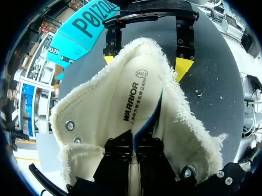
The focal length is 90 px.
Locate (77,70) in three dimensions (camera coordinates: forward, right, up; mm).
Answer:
(261, -212, 113)

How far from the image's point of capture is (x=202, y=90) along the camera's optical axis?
0.090 meters

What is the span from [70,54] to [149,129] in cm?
37.6

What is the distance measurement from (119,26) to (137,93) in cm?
10.2

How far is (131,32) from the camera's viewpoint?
17.0cm

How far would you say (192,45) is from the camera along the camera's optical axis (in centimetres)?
6.0

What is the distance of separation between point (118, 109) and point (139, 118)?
27mm

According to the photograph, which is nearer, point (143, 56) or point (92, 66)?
point (143, 56)

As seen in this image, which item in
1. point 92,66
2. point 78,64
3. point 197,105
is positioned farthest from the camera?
point 78,64

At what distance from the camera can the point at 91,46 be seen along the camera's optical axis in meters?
0.236

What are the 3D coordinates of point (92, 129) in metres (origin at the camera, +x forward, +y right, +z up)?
(0.077, -0.041, -0.029)

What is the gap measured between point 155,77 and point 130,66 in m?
0.035

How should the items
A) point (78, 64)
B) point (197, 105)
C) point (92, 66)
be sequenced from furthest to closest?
point (78, 64), point (92, 66), point (197, 105)

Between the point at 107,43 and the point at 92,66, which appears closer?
the point at 107,43

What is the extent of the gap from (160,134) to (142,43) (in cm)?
11.3

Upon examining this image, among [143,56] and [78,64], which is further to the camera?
[78,64]

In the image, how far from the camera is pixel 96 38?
243 mm

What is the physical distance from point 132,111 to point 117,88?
0.107ft

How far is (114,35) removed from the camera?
9.4cm

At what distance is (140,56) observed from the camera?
0.107 meters

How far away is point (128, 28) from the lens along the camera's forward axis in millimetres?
180

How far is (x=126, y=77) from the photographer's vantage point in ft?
0.334

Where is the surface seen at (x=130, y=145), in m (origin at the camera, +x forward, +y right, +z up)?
(0.074, -0.003, -0.043)
